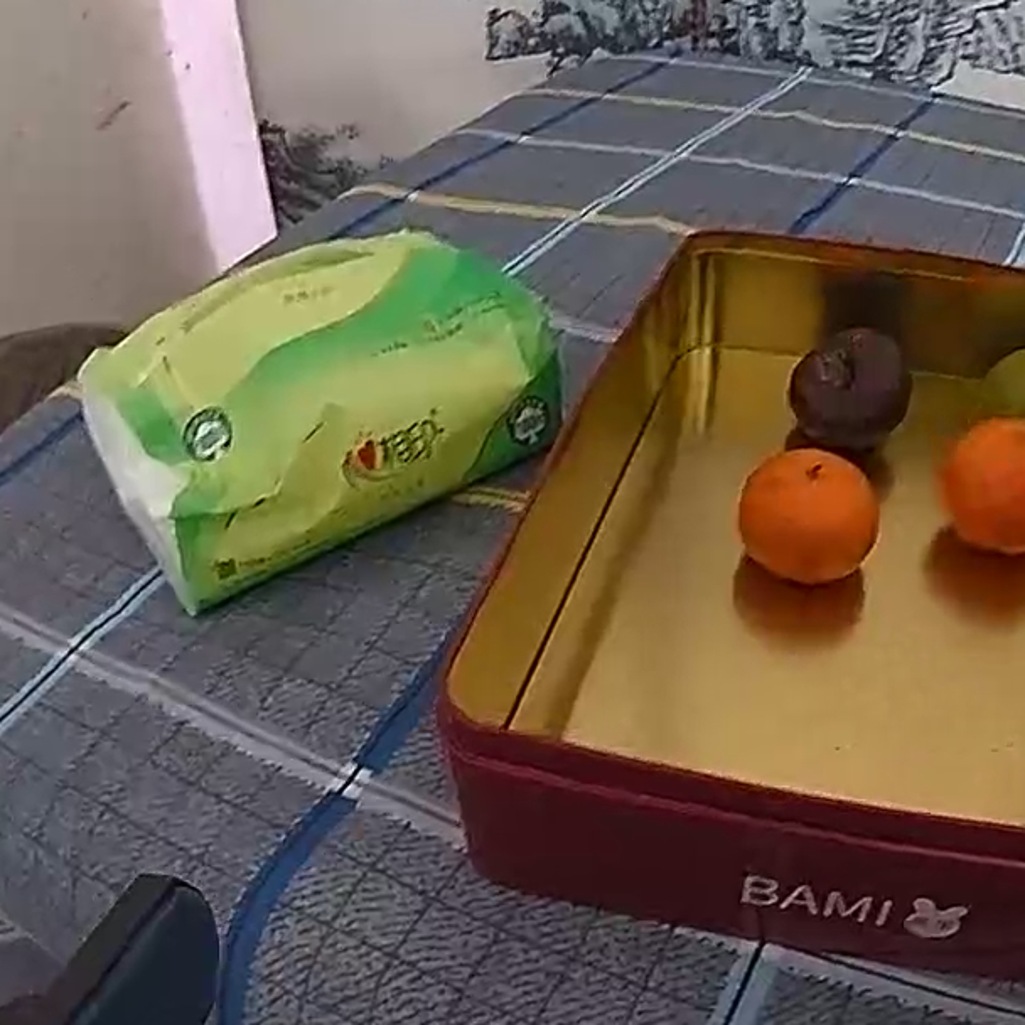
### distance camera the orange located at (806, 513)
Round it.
~27 cm

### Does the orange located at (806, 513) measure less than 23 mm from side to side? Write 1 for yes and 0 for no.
0

